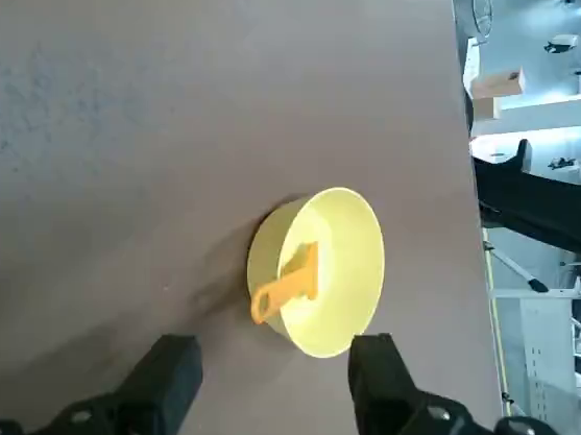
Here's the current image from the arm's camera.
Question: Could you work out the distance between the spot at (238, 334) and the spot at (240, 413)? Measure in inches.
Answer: 2.2

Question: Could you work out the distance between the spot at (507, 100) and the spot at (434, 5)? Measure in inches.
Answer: 76.9

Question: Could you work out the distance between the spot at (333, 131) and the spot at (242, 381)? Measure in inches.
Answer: 8.3

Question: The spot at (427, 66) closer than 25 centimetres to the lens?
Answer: No.

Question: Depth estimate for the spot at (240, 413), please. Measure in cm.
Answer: 28.0

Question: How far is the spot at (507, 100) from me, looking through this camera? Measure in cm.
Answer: 211.3

